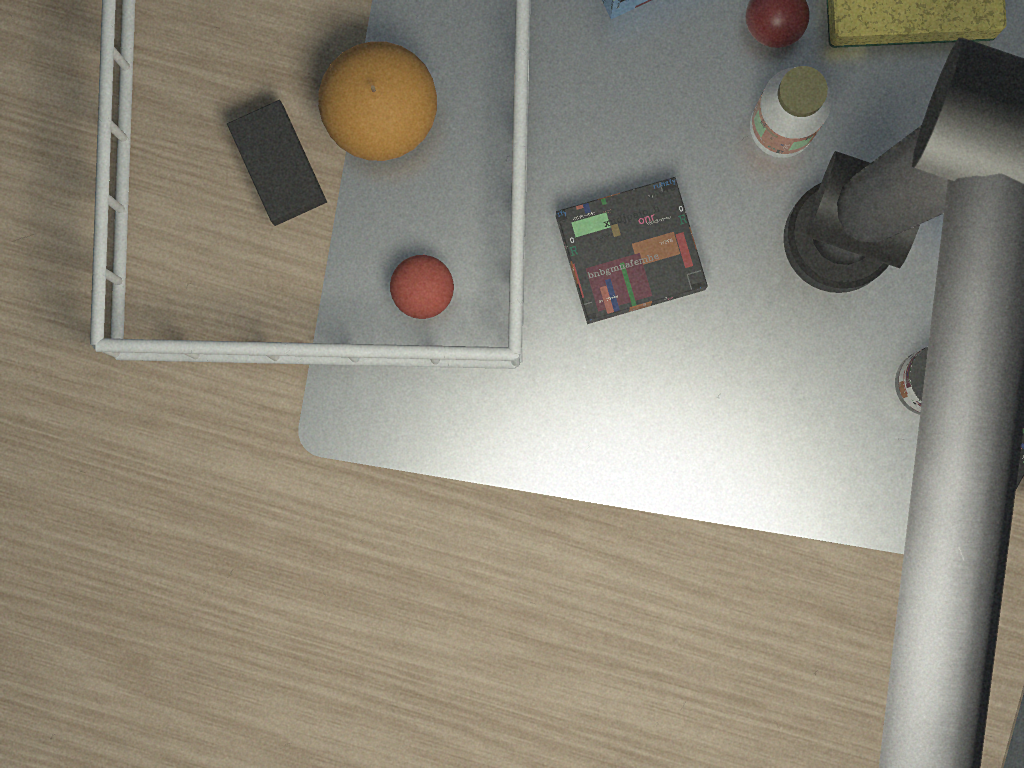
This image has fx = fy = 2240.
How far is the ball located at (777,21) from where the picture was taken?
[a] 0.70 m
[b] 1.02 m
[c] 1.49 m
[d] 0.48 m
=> c
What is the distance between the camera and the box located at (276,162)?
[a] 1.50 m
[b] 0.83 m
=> a
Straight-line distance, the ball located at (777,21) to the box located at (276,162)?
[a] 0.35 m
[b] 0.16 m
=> a
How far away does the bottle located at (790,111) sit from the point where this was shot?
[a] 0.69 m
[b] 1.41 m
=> b
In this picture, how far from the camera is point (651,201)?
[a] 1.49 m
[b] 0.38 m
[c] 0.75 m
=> a
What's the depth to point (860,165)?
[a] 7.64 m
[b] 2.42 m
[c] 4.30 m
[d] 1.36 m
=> d
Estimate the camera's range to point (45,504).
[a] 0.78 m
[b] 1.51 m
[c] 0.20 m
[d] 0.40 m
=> b
